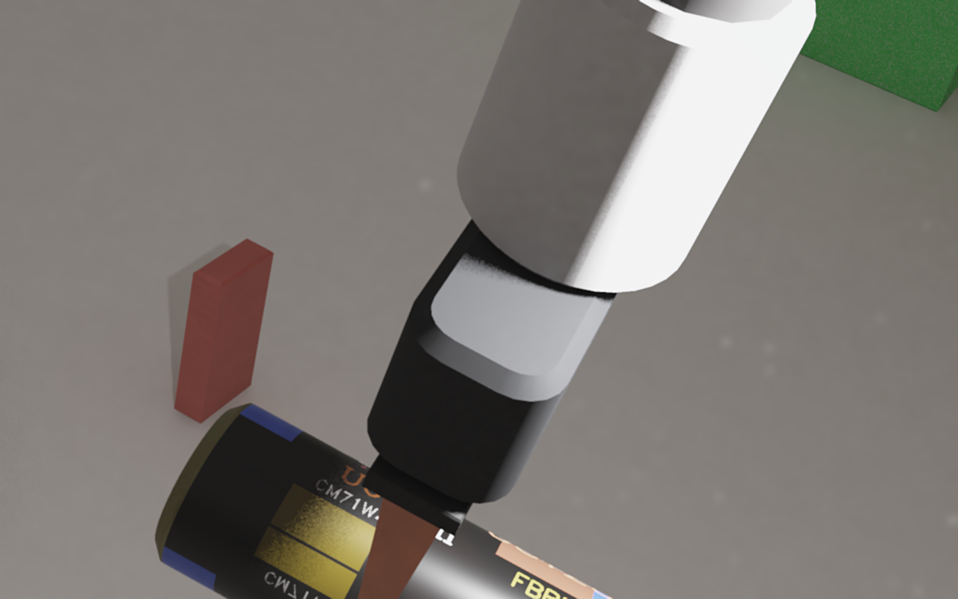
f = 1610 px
What is the depth value of the surface at (160, 7)? A rough figure will do.

Somewhere near 9 ft.

I'm trying to figure out if the surface at (395, 465) or the surface at (457, 70) is closer to the camera. Which?

That's the surface at (395, 465).

Tell me how much more distant the surface at (811, 493) is than the surface at (483, 353). A rough figure will do.

Close to 6 ft.

Give me the direct distance from the surface at (160, 7) to the surface at (587, 88). A rough figure will do.

Looks like 8 ft.

depth check: the surface at (587, 88) vs the surface at (891, 225), which is farther

The surface at (891, 225), I'd say.

